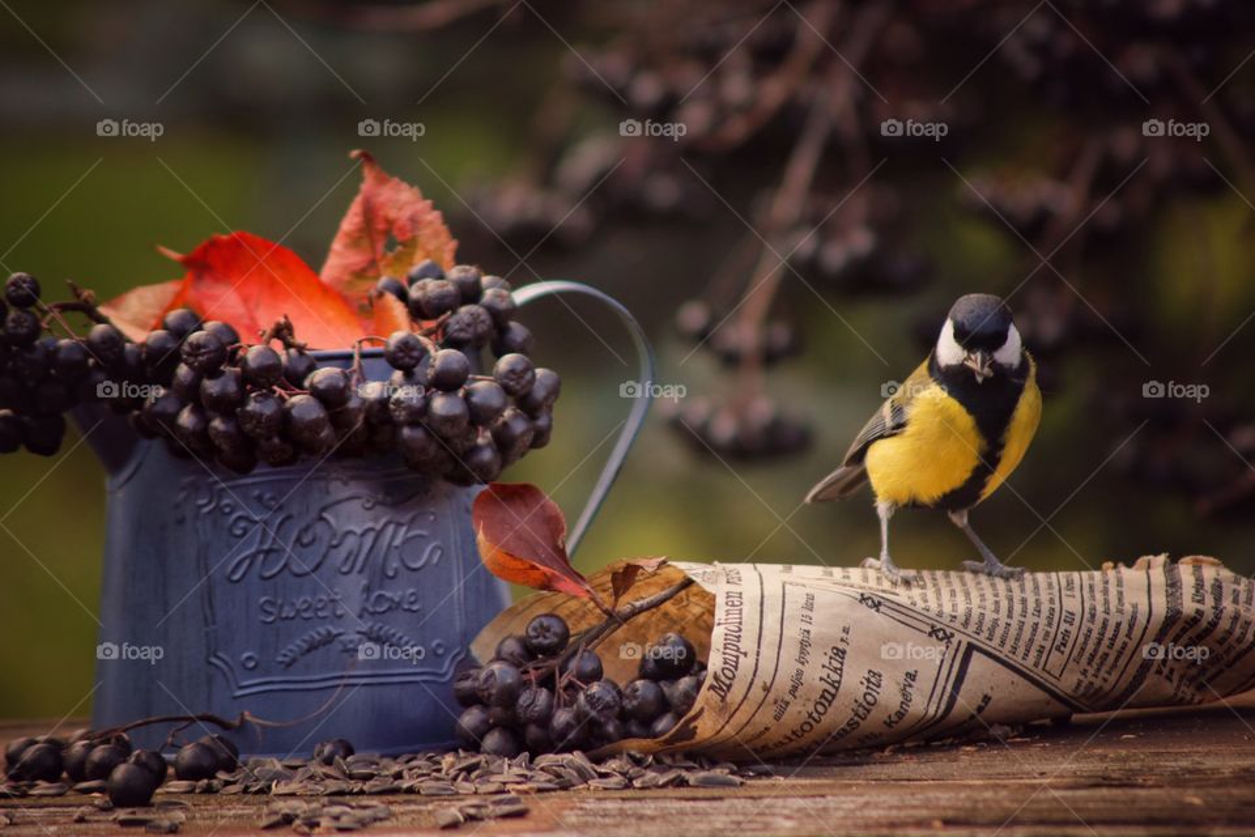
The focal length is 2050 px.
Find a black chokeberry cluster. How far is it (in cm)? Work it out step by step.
Location: (571, 695)
Endpoints: (459, 702), (702, 682)
Span in pixels = √((702 - 459)² + (702 - 682)²) = 244 px
Actual span ≈ 6.7 cm
Depth = focal length × actual span / span in pixels = 2050 × 6.7 / 244 = 56.3 cm
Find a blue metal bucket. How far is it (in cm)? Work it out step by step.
Location: (300, 587)
Endpoints: (100, 638), (594, 513)
Span in pixels = √((594 - 100)² + (638 - 513)²) = 510 px
Actual span ≈ 14.2 cm
Depth = focal length × actual span / span in pixels = 2050 × 14.2 / 510 = 57.1 cm
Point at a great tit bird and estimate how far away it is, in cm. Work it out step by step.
Location: (948, 429)
Endpoints: (870, 563), (1011, 319)
Span in pixels = √((1011 - 870)² + (563 - 319)²) = 282 px
Actual span ≈ 8.6 cm
Depth = focal length × actual span / span in pixels = 2050 × 8.6 / 282 = 62.5 cm
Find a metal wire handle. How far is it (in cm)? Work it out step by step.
Location: (637, 403)
Endpoints: (574, 552), (587, 285)
Span in pixels = √((587 - 574)² + (552 - 285)²) = 267 px
Actual span ≈ 8.0 cm
Depth = focal length × actual span / span in pixels = 2050 × 8.0 / 267 = 61.4 cm
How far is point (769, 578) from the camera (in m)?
0.57
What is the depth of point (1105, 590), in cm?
58.3
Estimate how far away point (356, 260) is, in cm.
61.6
